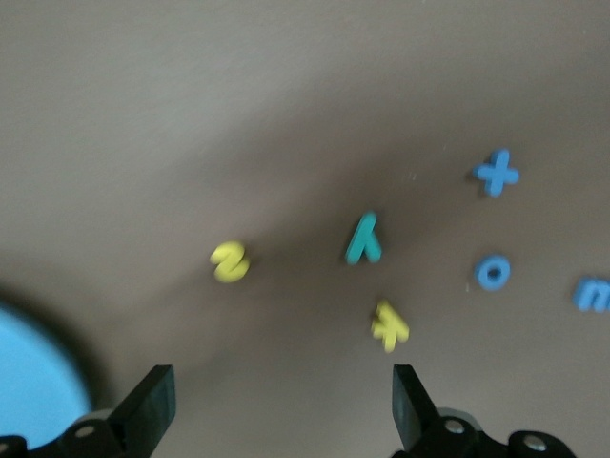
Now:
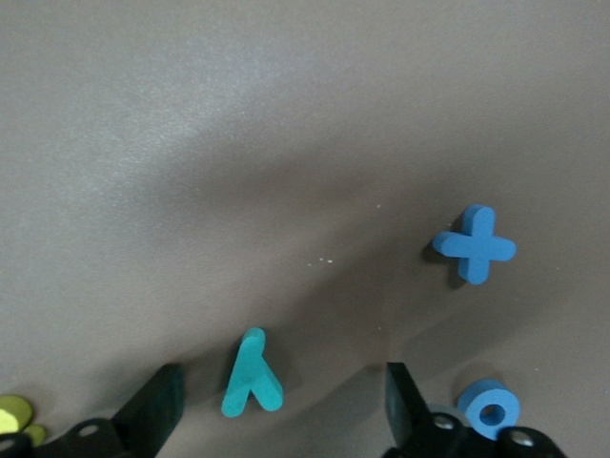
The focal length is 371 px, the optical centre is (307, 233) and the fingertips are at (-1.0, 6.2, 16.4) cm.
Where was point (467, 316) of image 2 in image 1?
[487, 215]
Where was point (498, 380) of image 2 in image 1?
[500, 253]
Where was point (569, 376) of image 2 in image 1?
[541, 254]
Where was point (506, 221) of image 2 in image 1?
[515, 159]
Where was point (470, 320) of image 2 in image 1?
[488, 217]
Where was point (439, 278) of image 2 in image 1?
[473, 191]
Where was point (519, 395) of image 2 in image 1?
[511, 262]
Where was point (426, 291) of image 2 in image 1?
[465, 198]
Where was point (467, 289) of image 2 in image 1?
[489, 199]
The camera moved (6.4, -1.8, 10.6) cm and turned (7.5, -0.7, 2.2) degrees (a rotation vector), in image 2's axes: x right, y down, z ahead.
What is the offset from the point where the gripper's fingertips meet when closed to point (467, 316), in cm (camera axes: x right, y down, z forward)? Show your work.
Same point in image 1: (487, 215)
Lens distortion: small
Corrected for the turn = (487, 215) rotated by (-7.5, 0.7, -2.2) degrees = (493, 257)
Parallax in y = 257 - 316 = -59 px
Pixels from centre = 257 - 233 = 24 px
Depth = (focal length * move down - pixels from centre * move ahead) / parallax = (371 * (-1.8) - 24 * 10.6) / (-59) = (-667.8 - 254.4) / (-59) = -922.2 / (-59) = 15.6 cm
Right of the camera = (x - centre x) * depth / focal length = (467 - 307) * 15.6 / 371 = 6.7 cm
Down from the camera = (y - centre y) * depth / focal length = (316 - 233) * 15.6 / 371 = 3.5 cm
From the fingertips = (right, down, depth) - fingertips = (6.7, 3.5, 15.6) - (-1.0, 6.2, 16.4) = (7.7, -2.7, -0.8) cm
Is that point where the fingertips would close? no
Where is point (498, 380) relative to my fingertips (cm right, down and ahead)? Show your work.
Same point in image 1: (500, 253)
Lens distortion: small
Corrected for the turn = (500, 253) rotated by (-7.5, 0.7, -2.2) degrees = (510, 295)
Parallax in y = 295 - 380 = -85 px
Pixels from centre = 295 - 233 = 62 px
Depth = (focal length * move down - pixels from centre * move ahead) / parallax = (371 * (-1.8) - 62 * 10.6) / (-85) = (-667.8 - 657.2) / (-85) = -1325 / (-85) = 15.6 cm
Right of the camera = (x - centre x) * depth / focal length = (498 - 307) * 15.6 / 371 = 8.0 cm
Down from the camera = (y - centre y) * depth / focal length = (380 - 233) * 15.6 / 371 = 6.2 cm
From the fingertips = (right, down, depth) - fingertips = (8.0, 6.2, 15.6) - (-1.0, 6.2, 16.4) = (9.0, 0.0, -0.8) cm
Is that point where the fingertips would close? no
